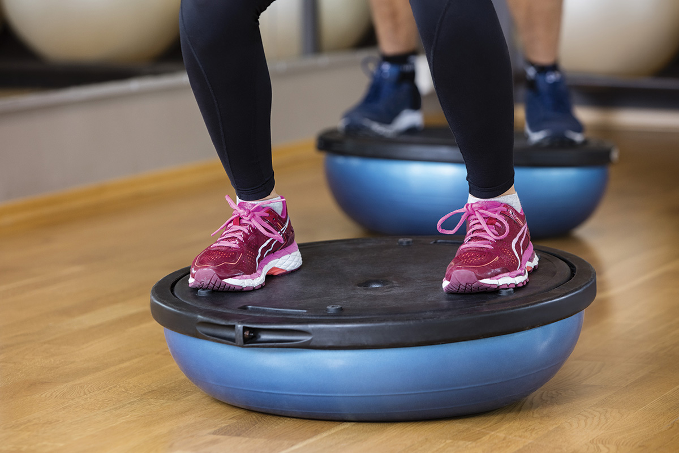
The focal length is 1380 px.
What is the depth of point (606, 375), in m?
2.057
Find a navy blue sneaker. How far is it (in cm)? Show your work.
Position in the image: (386, 105)
Opposite edges: (354, 133), (413, 71)
Apparent size = sqrt((413 - 354)^2 + (133 - 71)^2) = 86 px
Real size: about 19.6 cm
Depth = focal length * real size / apparent size = 1380 * 19.6 / 86 = 314.5 cm
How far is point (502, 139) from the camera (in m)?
1.934
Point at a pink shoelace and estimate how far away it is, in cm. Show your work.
Position in the image: (477, 226)
Opposite edges: (437, 224), (508, 227)
Apparent size = sqrt((508 - 437)^2 + (227 - 224)^2) = 71 px
Real size: about 10.2 cm
Depth = focal length * real size / apparent size = 1380 * 10.2 / 71 = 198.3 cm
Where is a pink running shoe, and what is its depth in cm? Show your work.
Position in the image: (247, 249)
Opposite edges: (189, 285), (291, 224)
Apparent size = sqrt((291 - 189)^2 + (285 - 224)^2) = 119 px
Real size: about 17.5 cm
Depth = focal length * real size / apparent size = 1380 * 17.5 / 119 = 202.9 cm
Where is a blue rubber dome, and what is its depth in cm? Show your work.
Position in the image: (374, 334)
Opposite edges: (167, 341), (581, 321)
Apparent size = sqrt((581 - 167)^2 + (341 - 321)^2) = 414 px
Real size: about 55.9 cm
Depth = focal length * real size / apparent size = 1380 * 55.9 / 414 = 186.3 cm
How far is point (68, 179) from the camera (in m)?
3.575
